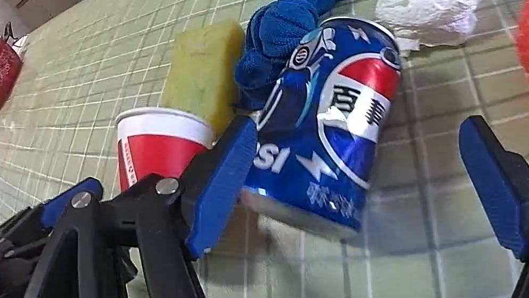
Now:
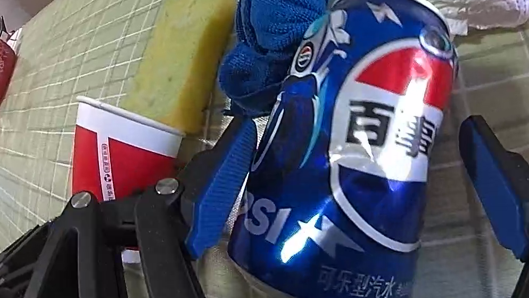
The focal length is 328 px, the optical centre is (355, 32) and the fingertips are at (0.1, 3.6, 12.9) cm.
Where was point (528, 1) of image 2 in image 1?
[468, 25]
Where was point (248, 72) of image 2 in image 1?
[256, 70]
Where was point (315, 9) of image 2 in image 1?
[307, 29]
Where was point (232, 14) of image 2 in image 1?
[243, 35]
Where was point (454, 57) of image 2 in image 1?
[402, 68]
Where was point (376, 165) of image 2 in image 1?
[347, 124]
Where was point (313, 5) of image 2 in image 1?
[306, 25]
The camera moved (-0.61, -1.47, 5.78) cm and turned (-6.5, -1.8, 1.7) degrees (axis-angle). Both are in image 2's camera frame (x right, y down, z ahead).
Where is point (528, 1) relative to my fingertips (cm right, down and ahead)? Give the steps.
Same point in image 1: (468, 25)
Lens distortion: too large to triangulate
Depth by eye: about 14.4 cm
Right of the camera: about 8.5 cm
Down from the camera: about -1.5 cm
Offset = (right, down, depth) - fingertips = (8.5, -1.5, 14.4) - (0.1, 3.6, 12.9) = (8.4, -5.1, 1.5) cm
Is that point where the fingertips would close? no
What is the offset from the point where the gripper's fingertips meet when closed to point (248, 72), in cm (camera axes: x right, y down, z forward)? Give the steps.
Same point in image 1: (256, 70)
Lens distortion: small
With the camera's turn undone = (256, 70) rotated by (6.5, 1.8, -1.7) degrees = (268, 35)
Shift in y = 35 - 72 = -37 px
Pixels from centre = 35 - 32 = 3 px
Depth = (focal length * move down - pixels from centre * move ahead) / shift = (328 * (-1.47) - 3 * 5.78) / (-37) = (-482.16 - 17.34) / (-37) = -499.5 / (-37) = 13.5 cm
Right of the camera: about -4.6 cm
Down from the camera: about 1.7 cm
Offset = (right, down, depth) - fingertips = (-4.6, 1.7, 13.5) - (0.1, 3.6, 12.9) = (-4.7, -1.9, 0.6) cm
Is that point where the fingertips would close? maybe
